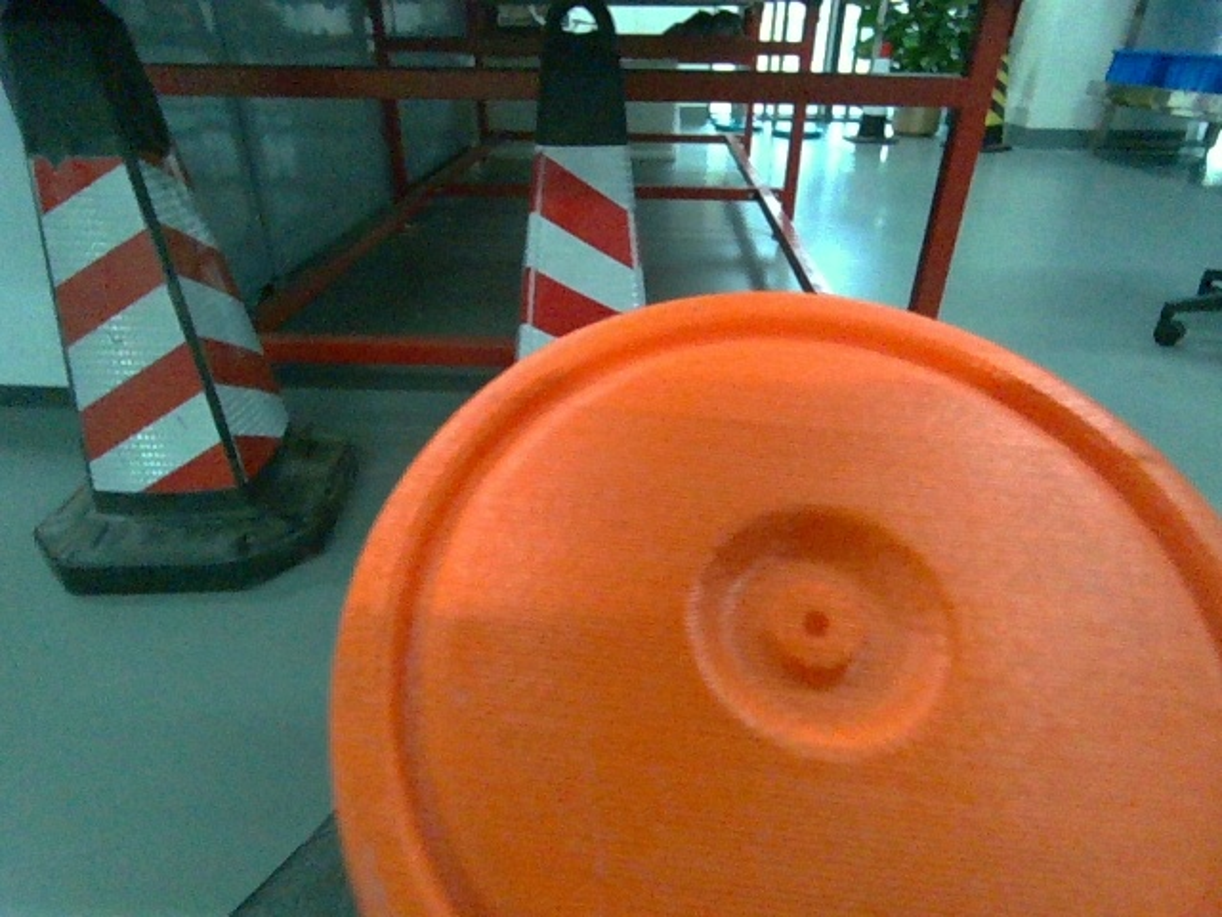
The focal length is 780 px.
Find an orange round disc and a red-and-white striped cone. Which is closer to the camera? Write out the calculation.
Orange round disc: pixel (774, 606), depth ≈ 7.5 cm
Red-and-white striped cone: pixel (583, 256), depth ≈ 91.8 cm
Compare the depths: 7.5 < 91.8
Closer to the camera: orange round disc
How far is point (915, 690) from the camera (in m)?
0.073
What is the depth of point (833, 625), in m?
0.073
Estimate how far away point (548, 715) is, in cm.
7.5
